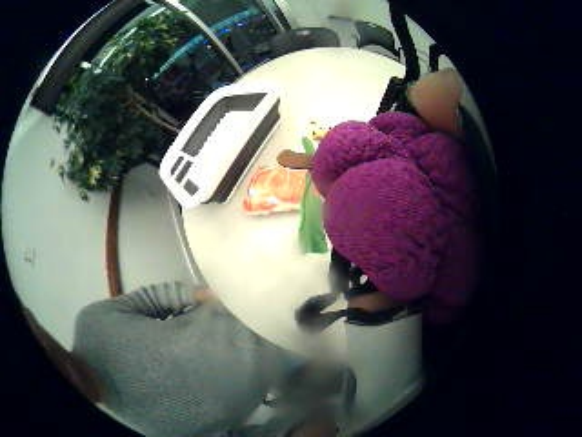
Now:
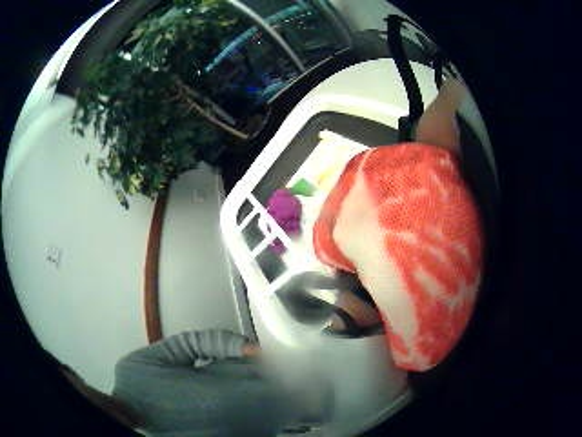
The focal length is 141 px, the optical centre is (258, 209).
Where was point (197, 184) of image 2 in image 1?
[147, 185]
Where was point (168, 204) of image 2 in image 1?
[121, 204]
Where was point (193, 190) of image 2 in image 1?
[144, 190]
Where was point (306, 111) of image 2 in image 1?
[212, 100]
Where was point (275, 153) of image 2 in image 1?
[193, 126]
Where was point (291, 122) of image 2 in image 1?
[203, 107]
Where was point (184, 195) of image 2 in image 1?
[137, 195]
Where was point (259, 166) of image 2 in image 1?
[184, 134]
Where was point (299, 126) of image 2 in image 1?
[207, 109]
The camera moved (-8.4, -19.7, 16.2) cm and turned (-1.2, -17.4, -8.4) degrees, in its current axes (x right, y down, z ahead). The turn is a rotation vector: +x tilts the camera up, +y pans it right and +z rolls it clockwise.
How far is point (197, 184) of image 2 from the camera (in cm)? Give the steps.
In image 1: (147, 185)
Lens distortion: too large to triangulate
Depth by eye ≈ 168.8 cm
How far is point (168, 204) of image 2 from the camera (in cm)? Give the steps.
In image 1: (121, 204)
Lens distortion: too large to triangulate
Depth by eye ≈ 119.7 cm
